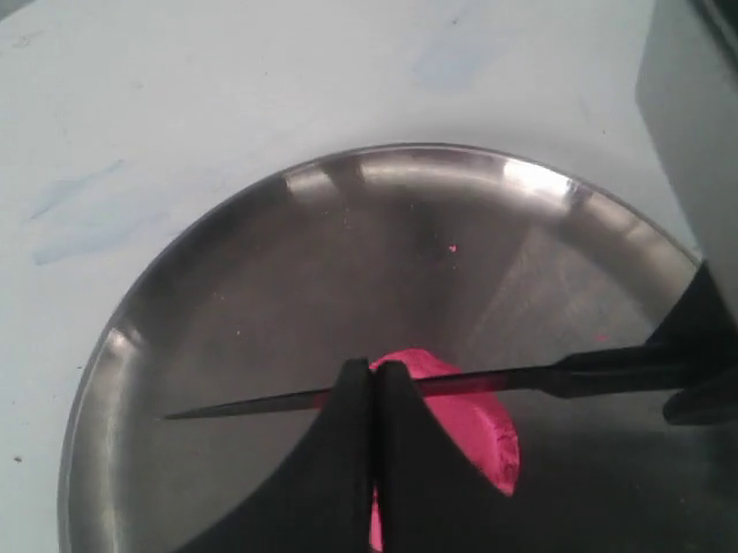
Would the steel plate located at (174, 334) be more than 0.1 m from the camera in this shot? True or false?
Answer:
true
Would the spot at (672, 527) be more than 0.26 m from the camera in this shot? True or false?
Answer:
false
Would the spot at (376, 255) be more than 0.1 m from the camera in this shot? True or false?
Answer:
true
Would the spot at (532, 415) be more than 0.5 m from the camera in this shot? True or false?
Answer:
false
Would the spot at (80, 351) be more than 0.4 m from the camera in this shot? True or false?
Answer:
false
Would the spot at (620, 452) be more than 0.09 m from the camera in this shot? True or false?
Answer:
true
